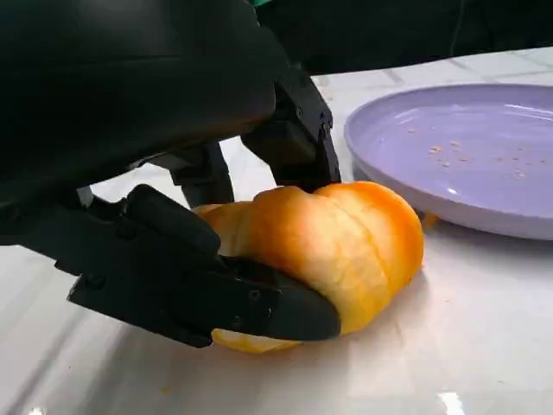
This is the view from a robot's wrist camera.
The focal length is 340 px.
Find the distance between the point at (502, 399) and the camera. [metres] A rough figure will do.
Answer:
0.10 m
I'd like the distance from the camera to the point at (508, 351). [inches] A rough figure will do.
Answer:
5 in
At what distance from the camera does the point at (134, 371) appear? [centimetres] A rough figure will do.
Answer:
13 cm
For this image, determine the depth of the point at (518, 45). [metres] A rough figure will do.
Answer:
0.76 m
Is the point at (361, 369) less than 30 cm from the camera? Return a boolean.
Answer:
true
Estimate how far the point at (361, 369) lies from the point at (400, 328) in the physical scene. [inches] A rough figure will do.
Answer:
1 in
